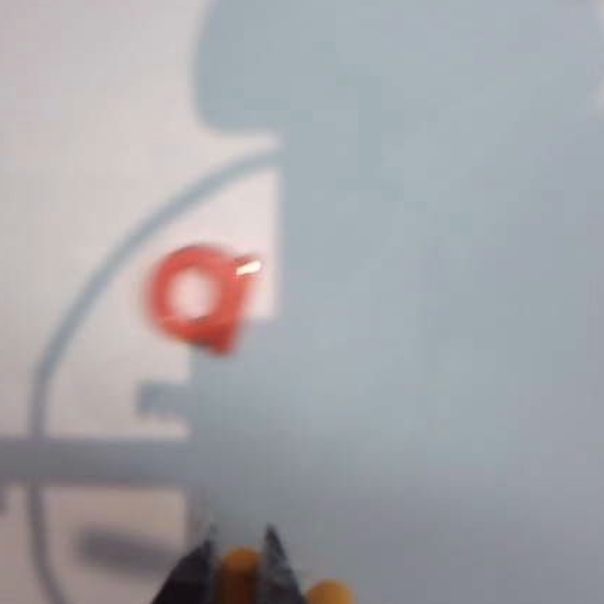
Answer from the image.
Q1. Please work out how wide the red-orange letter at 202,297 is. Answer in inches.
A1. Around 0.9 inches across.

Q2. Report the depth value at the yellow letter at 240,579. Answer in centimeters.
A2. The camera is 9.8 centimeters from the yellow letter at 240,579.

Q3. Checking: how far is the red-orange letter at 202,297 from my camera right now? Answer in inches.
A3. Maybe 5.6 inches.

